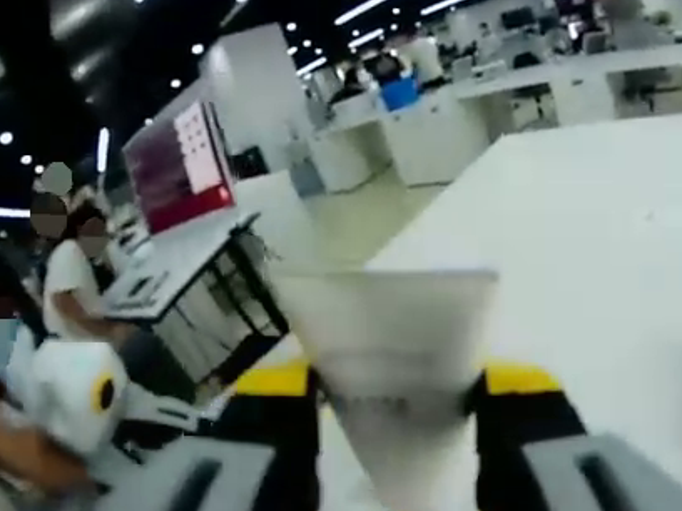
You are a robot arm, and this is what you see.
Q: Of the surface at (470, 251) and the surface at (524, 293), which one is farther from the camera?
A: surface at (470, 251)
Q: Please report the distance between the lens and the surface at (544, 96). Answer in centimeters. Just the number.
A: 286.1
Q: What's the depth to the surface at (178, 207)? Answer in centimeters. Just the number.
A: 64.2
